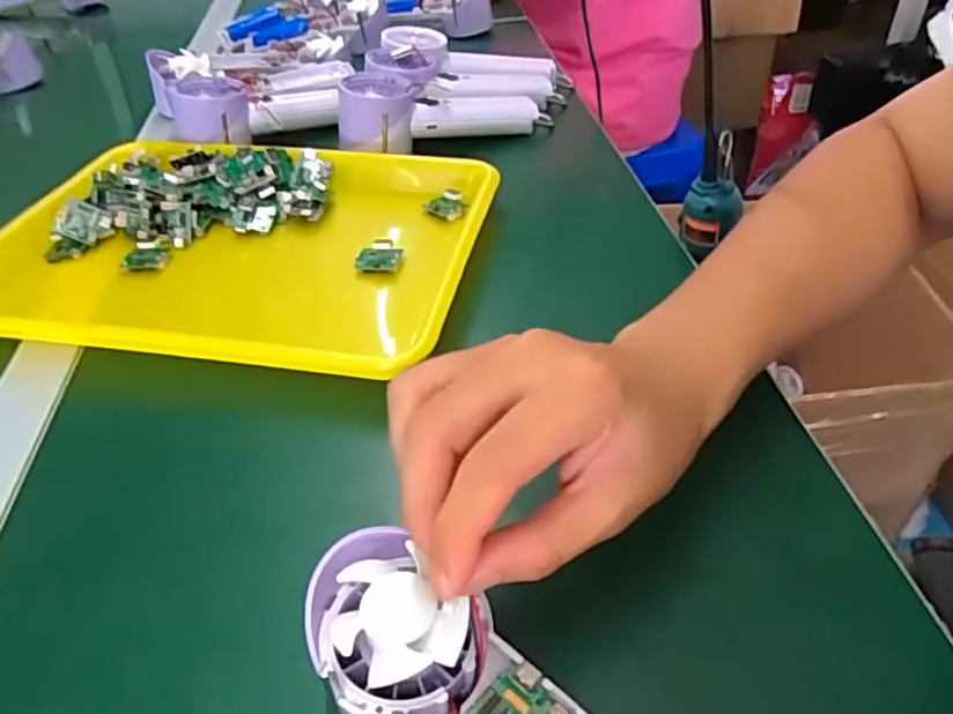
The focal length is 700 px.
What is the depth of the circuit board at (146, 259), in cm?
50.3
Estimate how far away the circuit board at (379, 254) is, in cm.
48.9
